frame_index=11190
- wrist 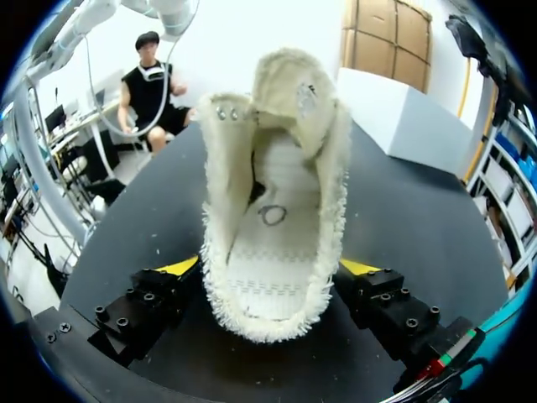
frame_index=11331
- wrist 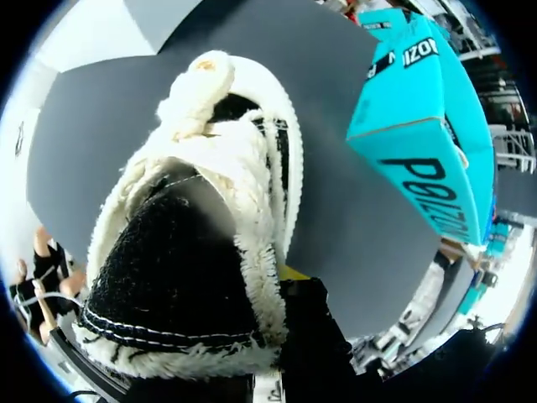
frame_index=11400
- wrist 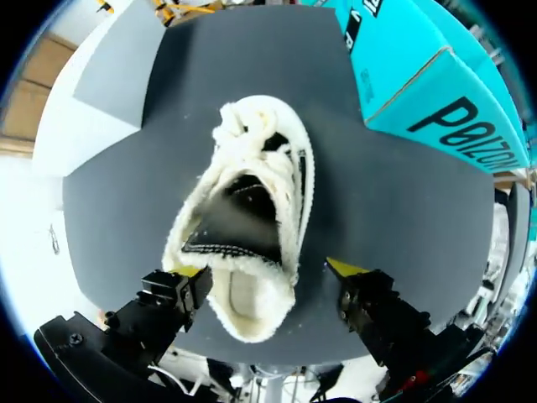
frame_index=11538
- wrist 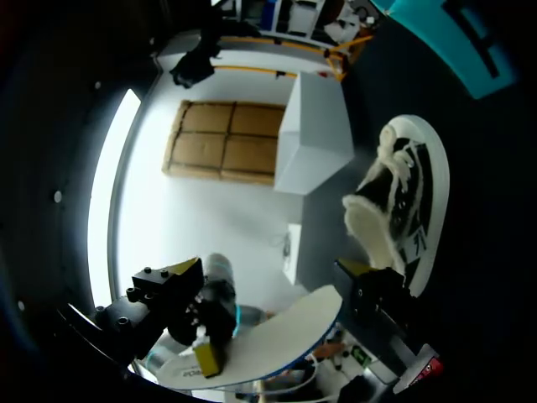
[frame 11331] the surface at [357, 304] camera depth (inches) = 10.7
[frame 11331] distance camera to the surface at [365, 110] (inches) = 7.7
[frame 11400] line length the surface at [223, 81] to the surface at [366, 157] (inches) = 8.0
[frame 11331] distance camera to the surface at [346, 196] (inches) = 9.3
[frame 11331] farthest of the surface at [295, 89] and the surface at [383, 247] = surface at [383, 247]
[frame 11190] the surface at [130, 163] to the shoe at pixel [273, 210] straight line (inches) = 82.8
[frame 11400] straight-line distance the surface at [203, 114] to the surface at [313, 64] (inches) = 6.3
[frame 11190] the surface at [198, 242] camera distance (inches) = 5.3
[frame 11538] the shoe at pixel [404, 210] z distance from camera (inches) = 5.5
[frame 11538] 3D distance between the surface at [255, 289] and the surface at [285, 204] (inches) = 32.7
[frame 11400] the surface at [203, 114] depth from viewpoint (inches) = 7.8
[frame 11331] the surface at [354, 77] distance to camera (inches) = 8.3
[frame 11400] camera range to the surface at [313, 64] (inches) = 7.3
